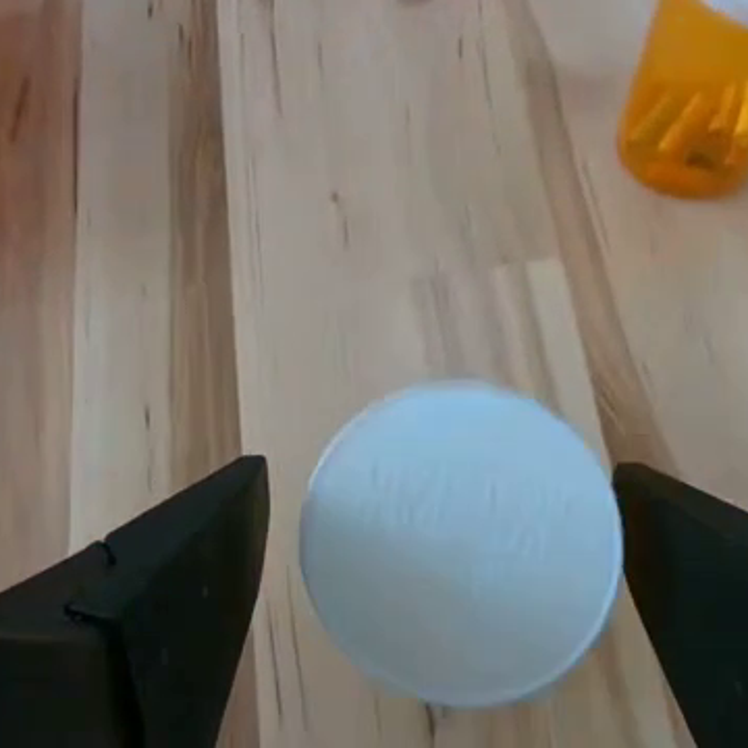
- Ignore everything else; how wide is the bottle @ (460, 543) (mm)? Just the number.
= 42
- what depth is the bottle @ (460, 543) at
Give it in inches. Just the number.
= 3.4
